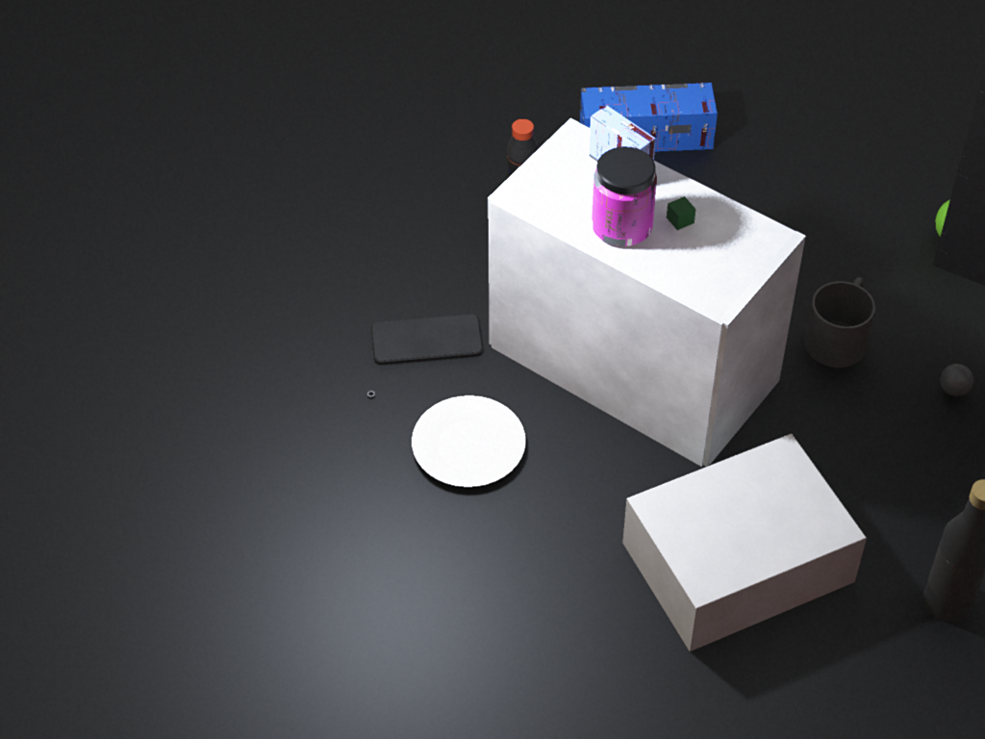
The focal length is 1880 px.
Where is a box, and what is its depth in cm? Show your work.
Pixel: (742, 541)
Edges: (646, 580), (838, 499)
Span in the image = √((838 − 646)² + (580 − 499)²) = 208 px
Physical span ≈ 25.2 cm
Depth = focal length × physical span / span in the image = 1880 × 25.2 / 208 = 227.8 cm
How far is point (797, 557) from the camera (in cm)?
221.3
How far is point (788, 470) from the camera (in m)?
2.294
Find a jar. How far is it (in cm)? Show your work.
Pixel: (623, 196)
Edges: (621, 246), (626, 147)
Span in the image = √((626 − 621)² + (246 − 147)²) = 99 px
Physical span ≈ 12.0 cm
Depth = focal length × physical span / span in the image = 1880 × 12.0 / 99 = 227.9 cm
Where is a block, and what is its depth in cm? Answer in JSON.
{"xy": [681, 213], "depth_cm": 228.0}
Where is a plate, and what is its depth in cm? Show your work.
Pixel: (468, 441)
Edges: (412, 441), (524, 441)
Span in the image = 524 − 412 = 112 px
Physical span ≈ 14.5 cm
Depth = focal length × physical span / span in the image = 1880 × 14.5 / 112 = 243.4 cm
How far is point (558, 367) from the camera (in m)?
2.475
